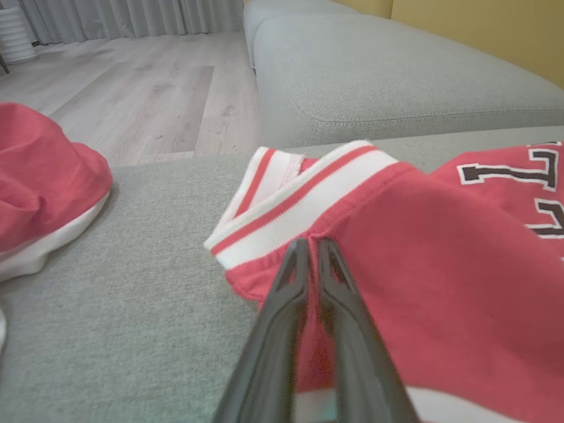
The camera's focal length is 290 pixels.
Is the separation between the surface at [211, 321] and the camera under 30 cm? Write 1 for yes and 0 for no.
1

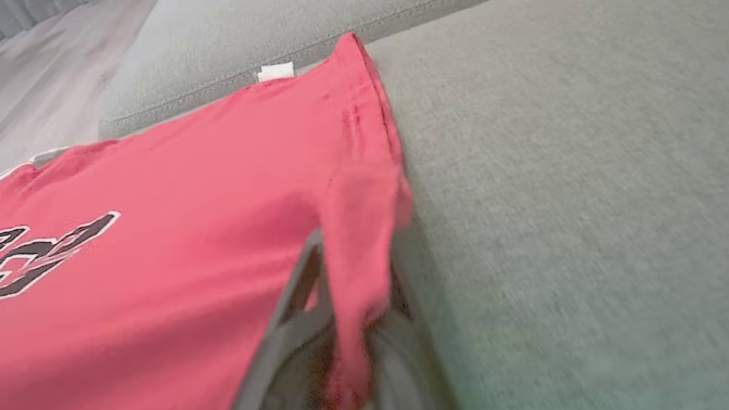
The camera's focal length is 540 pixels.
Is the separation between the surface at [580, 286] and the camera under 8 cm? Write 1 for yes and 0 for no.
0

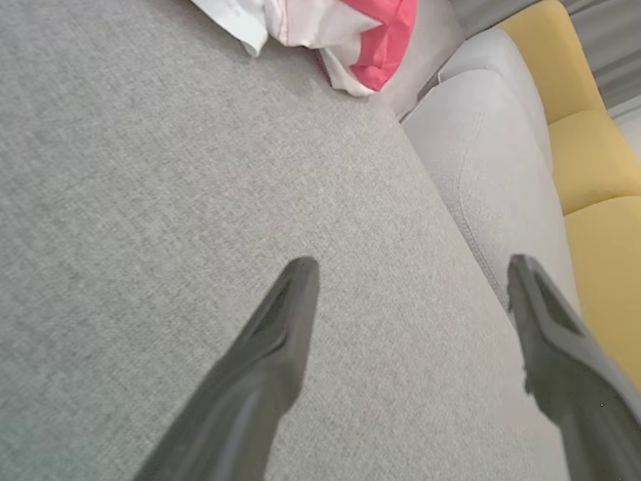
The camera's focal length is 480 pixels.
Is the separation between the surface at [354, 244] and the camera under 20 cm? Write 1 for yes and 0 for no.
0

